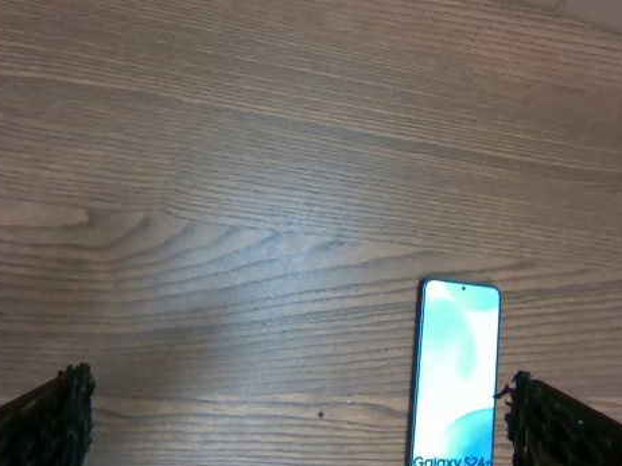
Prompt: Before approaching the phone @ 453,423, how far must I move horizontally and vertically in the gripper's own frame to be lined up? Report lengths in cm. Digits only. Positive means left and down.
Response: [-11.8, 21.0]

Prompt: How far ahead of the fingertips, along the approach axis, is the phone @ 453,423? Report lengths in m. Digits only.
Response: 0.179

